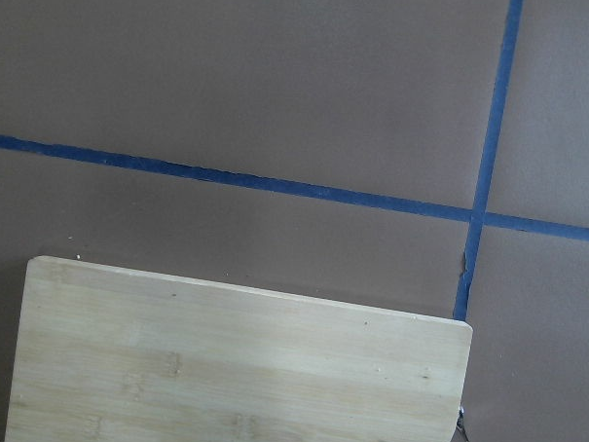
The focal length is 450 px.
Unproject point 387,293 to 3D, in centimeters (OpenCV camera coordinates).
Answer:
(7.3, 5.7, 35.0)

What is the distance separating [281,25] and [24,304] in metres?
0.28

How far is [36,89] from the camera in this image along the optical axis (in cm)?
34.3

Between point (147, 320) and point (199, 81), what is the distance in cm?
18.4

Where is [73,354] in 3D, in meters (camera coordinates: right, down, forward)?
(-0.163, 0.099, 0.335)

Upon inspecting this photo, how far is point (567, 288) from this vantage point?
351 millimetres

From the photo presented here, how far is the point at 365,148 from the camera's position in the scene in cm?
34.6

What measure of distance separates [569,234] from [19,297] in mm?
429

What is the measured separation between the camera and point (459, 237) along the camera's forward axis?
1.145 ft

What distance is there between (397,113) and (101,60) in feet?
0.75

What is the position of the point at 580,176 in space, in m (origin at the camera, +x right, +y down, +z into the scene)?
(0.223, -0.035, 0.347)

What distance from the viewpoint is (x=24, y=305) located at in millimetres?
334

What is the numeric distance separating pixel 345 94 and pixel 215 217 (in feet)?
0.45

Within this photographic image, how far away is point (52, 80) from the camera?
343mm

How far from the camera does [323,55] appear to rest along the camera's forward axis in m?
0.34

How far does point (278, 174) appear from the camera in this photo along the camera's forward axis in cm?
34.7

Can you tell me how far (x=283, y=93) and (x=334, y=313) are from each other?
17.1 centimetres

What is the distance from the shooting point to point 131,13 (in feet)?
1.12
